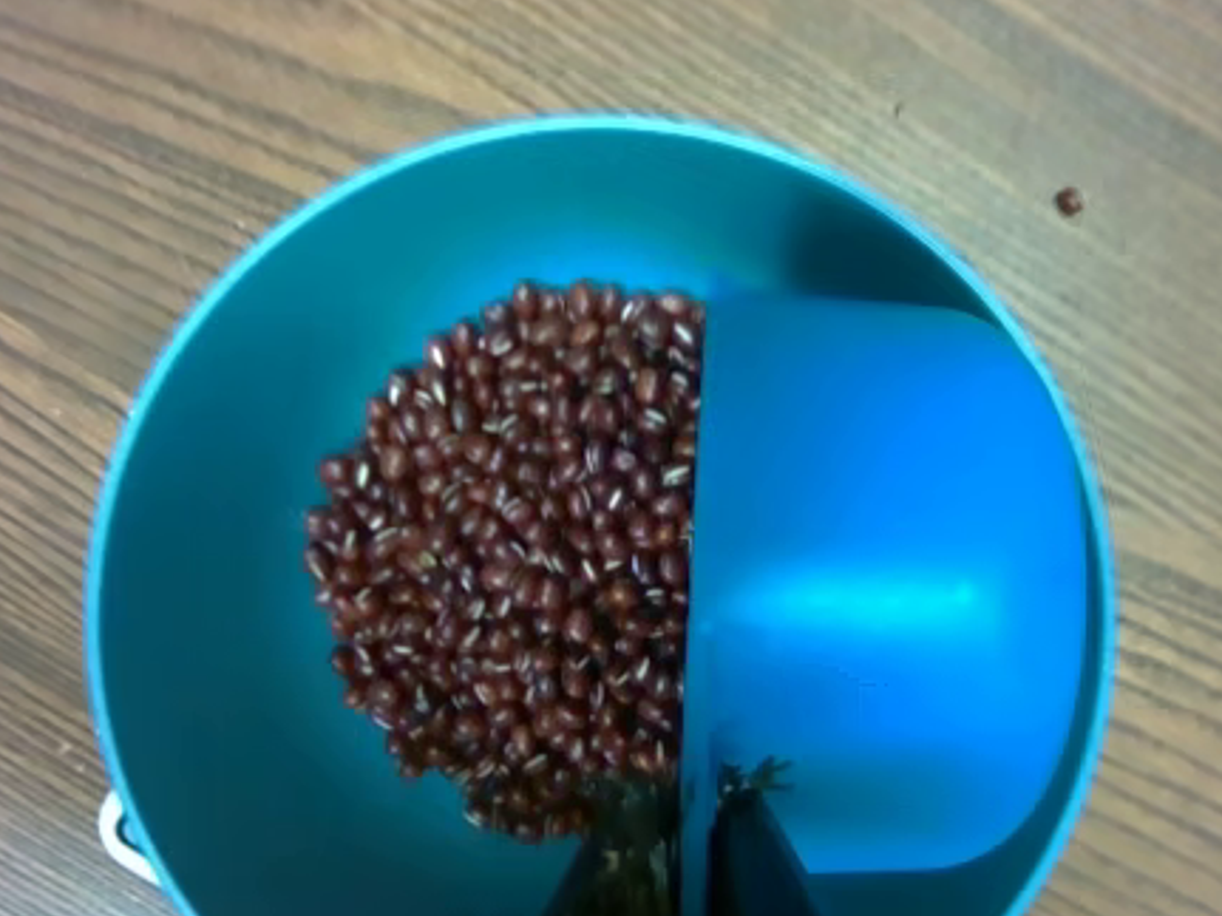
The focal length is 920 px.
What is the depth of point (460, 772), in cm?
20.2
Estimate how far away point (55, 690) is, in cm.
24.7
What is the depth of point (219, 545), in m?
0.168
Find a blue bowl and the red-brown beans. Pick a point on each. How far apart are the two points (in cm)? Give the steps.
Blue bowl: pixel (194, 409), depth ≈ 15.1 cm
Red-brown beans: pixel (520, 596), depth ≈ 18.8 cm
Gap across the image ≈ 5.8 cm
Depth gap = 18.8 - 15.1 = 3.7 cm
Total distance = √(gap across the image² + depth gap²) = √(5.8² + 3.7²) = 6.9 cm
